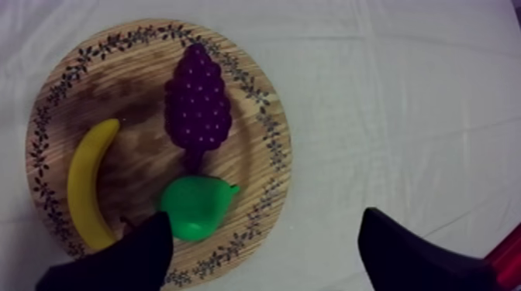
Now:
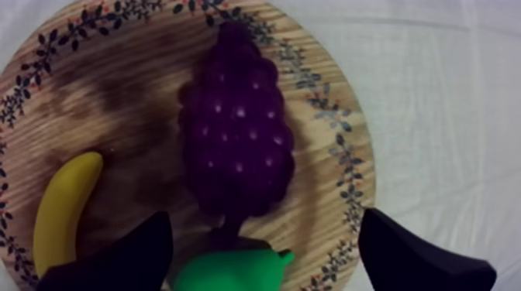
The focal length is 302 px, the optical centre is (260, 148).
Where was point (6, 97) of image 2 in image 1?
[54, 87]
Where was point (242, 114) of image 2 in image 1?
[200, 89]
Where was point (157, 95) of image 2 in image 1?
[152, 87]
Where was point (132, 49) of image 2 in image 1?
[138, 60]
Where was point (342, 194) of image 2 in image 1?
[267, 145]
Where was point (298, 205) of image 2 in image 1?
[240, 153]
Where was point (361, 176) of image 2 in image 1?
[279, 134]
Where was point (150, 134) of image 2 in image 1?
[147, 109]
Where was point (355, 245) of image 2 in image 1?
[282, 181]
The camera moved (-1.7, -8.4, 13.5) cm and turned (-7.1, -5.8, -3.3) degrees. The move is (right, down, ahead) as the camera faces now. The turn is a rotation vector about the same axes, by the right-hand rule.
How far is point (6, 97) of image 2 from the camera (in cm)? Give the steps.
Match in image 1: (54, 87)
Lens distortion: too large to triangulate
Estimated depth ≈ 16.4 cm
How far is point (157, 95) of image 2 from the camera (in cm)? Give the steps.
Match in image 1: (152, 87)
Lens distortion: too large to triangulate
Estimated depth ≈ 19.8 cm
